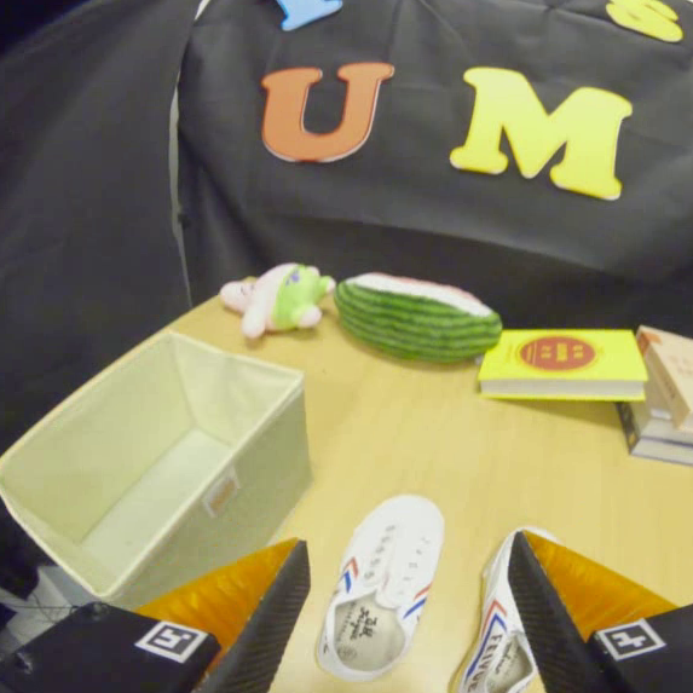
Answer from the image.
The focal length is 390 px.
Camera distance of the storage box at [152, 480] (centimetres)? 39.5 centimetres.
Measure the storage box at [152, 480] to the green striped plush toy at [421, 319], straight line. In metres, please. 0.471 metres.
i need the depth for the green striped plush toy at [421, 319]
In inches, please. 23.8 inches.
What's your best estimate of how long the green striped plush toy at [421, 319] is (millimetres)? 286 millimetres.
